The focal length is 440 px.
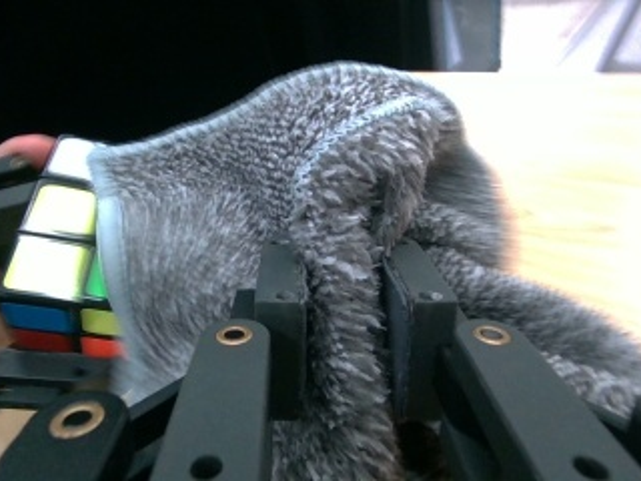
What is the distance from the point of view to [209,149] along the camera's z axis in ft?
0.405

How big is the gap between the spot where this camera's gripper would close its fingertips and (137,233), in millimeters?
55

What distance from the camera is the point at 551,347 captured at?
0.096 meters

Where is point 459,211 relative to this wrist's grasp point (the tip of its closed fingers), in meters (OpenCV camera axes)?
(0.034, -0.014, 0.008)

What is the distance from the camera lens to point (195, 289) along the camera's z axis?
10.6 centimetres

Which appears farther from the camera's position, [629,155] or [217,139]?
[629,155]

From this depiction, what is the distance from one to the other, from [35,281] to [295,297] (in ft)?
0.347

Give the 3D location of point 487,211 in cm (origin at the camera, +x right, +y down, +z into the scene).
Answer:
(4.7, -0.8, 12.4)

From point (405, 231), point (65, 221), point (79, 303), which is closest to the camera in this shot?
point (405, 231)

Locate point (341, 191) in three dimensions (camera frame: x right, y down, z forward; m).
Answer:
(0.004, -0.010, 0.090)

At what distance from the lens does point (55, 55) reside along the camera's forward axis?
930mm

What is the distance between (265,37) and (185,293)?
1.399 m

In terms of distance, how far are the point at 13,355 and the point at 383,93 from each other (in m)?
0.134

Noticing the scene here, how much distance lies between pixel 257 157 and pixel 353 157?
32mm

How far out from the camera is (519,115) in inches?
16.75

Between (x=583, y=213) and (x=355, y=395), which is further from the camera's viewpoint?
(x=583, y=213)

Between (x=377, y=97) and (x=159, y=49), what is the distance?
46.72 inches

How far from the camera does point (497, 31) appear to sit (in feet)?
6.053

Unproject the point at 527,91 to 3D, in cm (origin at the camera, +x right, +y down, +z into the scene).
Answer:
(21.5, -15.5, 46.0)

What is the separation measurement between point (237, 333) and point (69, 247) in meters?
0.100

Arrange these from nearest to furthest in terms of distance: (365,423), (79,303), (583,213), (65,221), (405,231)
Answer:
(365,423)
(405,231)
(79,303)
(65,221)
(583,213)

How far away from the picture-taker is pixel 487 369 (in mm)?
67

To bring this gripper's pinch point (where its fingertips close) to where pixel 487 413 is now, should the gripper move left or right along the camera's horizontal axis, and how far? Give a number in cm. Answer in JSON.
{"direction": "right", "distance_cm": 2.0}

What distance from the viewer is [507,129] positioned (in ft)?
1.349

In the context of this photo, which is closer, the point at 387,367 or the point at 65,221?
the point at 387,367

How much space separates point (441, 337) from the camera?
0.263ft

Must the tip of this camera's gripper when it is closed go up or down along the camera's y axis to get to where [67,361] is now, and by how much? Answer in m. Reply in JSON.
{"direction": "down", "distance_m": 0.027}
